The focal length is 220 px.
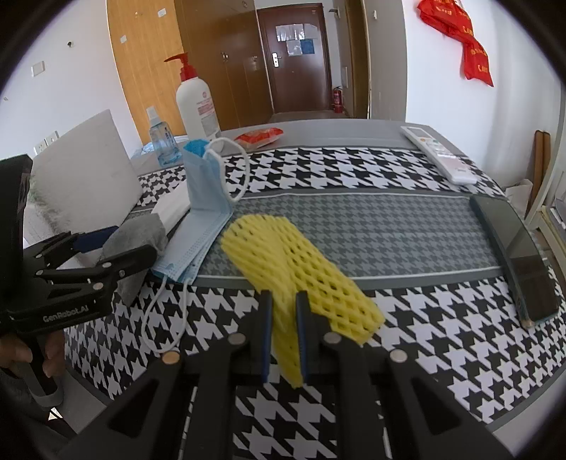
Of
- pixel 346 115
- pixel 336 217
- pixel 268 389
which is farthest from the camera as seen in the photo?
pixel 346 115

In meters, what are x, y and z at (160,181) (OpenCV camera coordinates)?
(-0.209, -0.101, 0.318)

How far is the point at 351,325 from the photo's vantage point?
0.356 feet

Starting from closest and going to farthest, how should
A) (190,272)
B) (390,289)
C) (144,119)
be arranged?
1. (390,289)
2. (190,272)
3. (144,119)

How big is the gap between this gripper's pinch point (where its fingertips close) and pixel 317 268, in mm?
29

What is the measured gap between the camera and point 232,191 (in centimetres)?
25.1

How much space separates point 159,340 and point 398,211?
0.236 metres

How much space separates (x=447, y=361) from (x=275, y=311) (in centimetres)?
11.6

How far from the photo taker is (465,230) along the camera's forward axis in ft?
0.518

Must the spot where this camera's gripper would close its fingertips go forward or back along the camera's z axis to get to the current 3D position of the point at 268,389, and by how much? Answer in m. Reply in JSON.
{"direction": "back", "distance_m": 0.026}

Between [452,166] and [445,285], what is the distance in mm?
183

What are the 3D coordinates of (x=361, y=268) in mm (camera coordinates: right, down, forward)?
(58, 21, 152)

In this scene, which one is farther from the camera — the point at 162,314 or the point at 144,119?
the point at 144,119

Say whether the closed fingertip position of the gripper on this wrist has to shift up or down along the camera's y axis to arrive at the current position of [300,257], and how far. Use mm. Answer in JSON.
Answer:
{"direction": "up", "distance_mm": 26}

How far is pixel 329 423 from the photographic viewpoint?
0.276 feet

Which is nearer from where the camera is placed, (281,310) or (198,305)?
(281,310)

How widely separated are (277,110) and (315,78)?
866 millimetres

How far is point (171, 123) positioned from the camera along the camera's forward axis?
1.213m

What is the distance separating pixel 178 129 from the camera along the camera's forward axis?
1.252m

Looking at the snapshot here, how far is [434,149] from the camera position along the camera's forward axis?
9.44 inches

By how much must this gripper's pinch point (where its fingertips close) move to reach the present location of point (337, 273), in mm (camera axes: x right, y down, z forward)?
(33, -16, 3)

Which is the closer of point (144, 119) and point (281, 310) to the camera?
point (281, 310)

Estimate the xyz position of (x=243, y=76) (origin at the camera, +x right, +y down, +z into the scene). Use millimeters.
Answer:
(-432, -1802, 1843)

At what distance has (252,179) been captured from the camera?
10.36 inches

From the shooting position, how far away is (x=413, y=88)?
79.9 cm

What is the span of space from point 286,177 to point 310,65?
362.9 centimetres

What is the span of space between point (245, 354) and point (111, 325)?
16.0 cm
